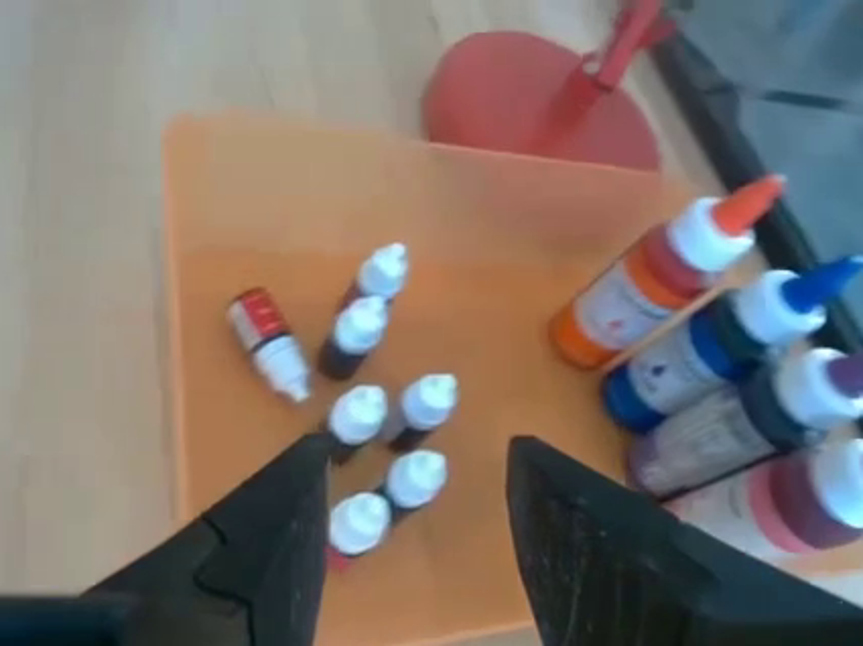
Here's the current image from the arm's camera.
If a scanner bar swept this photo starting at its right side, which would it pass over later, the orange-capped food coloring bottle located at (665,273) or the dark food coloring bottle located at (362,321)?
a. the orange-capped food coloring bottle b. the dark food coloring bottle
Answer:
b.
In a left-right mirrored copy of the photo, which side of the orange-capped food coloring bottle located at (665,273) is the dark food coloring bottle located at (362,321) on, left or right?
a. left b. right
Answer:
b.
